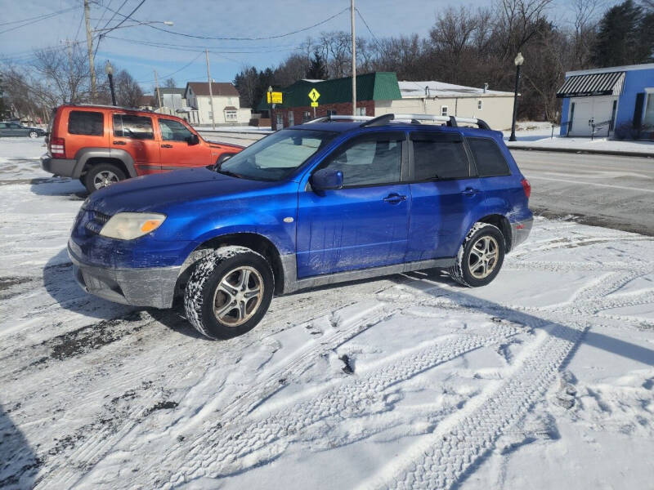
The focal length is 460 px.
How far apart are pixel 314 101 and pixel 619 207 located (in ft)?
60.0

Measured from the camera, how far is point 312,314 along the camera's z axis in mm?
4125

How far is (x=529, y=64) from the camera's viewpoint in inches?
2068

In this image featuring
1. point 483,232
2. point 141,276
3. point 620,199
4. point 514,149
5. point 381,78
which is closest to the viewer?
point 141,276

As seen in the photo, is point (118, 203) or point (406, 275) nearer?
point (118, 203)

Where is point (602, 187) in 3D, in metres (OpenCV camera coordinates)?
(6.90, -1.45, 11.45)

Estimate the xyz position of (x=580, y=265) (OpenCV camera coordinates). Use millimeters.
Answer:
(3073, 253, 5543)

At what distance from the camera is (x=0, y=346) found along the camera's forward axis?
3.48 meters

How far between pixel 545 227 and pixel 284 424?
638 centimetres

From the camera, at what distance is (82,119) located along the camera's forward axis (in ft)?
29.2

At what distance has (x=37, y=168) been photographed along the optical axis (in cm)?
1499

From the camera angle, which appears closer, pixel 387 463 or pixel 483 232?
pixel 387 463

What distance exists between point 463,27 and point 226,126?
1473 inches

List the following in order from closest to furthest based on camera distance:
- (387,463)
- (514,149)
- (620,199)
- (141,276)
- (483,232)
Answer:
(387,463)
(141,276)
(483,232)
(620,199)
(514,149)

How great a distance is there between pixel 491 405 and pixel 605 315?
201cm

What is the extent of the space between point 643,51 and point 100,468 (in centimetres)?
6697

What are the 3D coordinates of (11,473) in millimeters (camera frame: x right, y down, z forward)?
(-1562, 1129, 2256)

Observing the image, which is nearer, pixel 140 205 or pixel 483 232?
pixel 140 205

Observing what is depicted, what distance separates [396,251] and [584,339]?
1703 millimetres

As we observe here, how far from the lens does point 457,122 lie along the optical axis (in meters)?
5.11

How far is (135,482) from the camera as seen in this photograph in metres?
2.21

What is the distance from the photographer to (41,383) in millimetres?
3012

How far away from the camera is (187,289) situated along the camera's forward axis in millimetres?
3436
